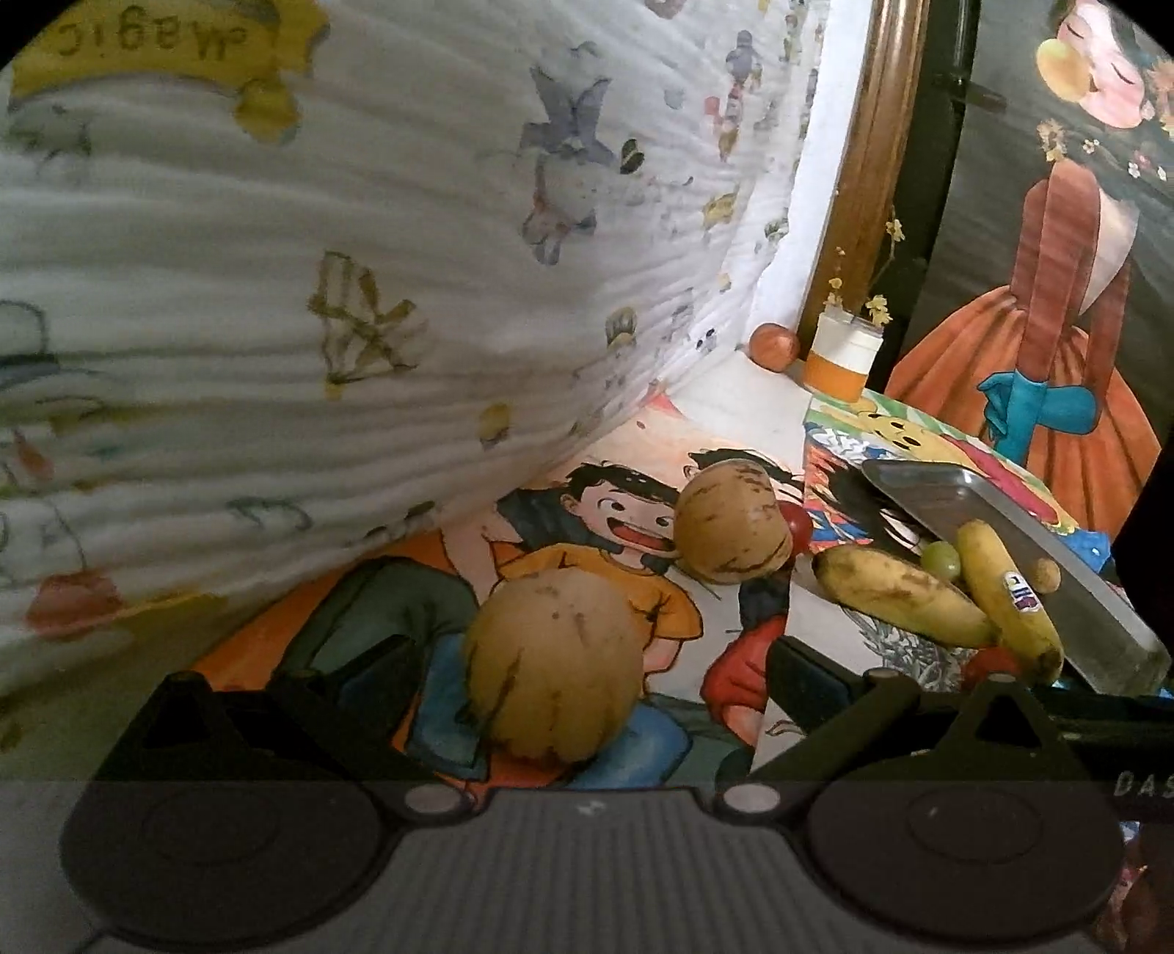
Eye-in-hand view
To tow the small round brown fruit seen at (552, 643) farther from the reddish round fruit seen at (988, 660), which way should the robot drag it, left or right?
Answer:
left
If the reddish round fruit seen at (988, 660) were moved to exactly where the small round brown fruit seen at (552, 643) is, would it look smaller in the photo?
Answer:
no
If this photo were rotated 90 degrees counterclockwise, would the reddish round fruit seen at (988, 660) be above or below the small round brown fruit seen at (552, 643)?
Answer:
above
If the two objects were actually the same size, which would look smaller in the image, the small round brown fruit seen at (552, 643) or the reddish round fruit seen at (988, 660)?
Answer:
the reddish round fruit
